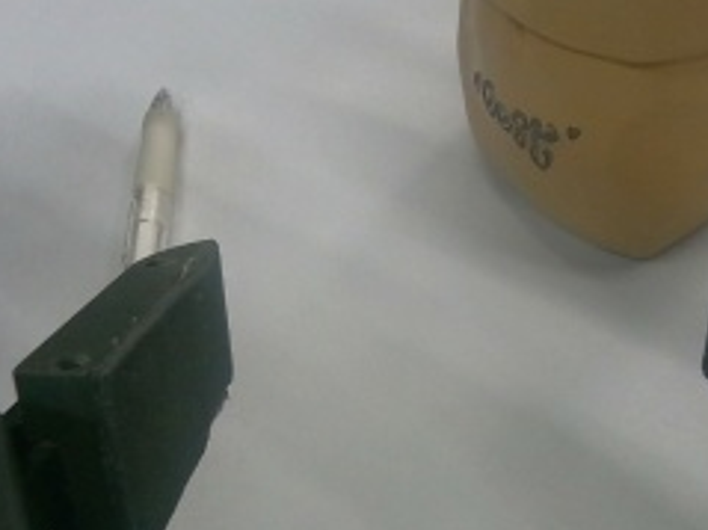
(1) Give me the depth of the point at x=611, y=167.
(a) 77 millimetres
(b) 129 millimetres
Solution: b
(2) Which one is farther, camera-wise: the point at x=279, y=116 or the point at x=131, y=294?
(a) the point at x=131, y=294
(b) the point at x=279, y=116
Solution: b
(3) Camera distance of the point at x=125, y=507?
(a) 674 millimetres
(b) 149 millimetres
(c) 317 millimetres
(d) 70 millimetres
Solution: d
(4) Kindly provide the distance between the point at x=463, y=445 and the point at x=125, y=507.
(a) 55 millimetres
(b) 185 millimetres
(c) 123 millimetres
(d) 82 millimetres
Solution: d
(5) quick check: the point at x=451, y=501 or the point at x=410, y=161 closer to cam?
(a) the point at x=410, y=161
(b) the point at x=451, y=501
Solution: b
(6) i need the depth for the point at x=463, y=445
(a) 136 millimetres
(b) 226 millimetres
(c) 49 millimetres
(d) 82 millimetres
Solution: a
(7) Taking depth into account, what's the distance between the point at x=410, y=161 and the point at x=451, y=501?
(a) 150 millimetres
(b) 102 millimetres
Solution: b
(8) How far apart, point to point, are the point at x=279, y=116 and the point at x=611, y=167?
(a) 57 millimetres
(b) 125 millimetres
Solution: b
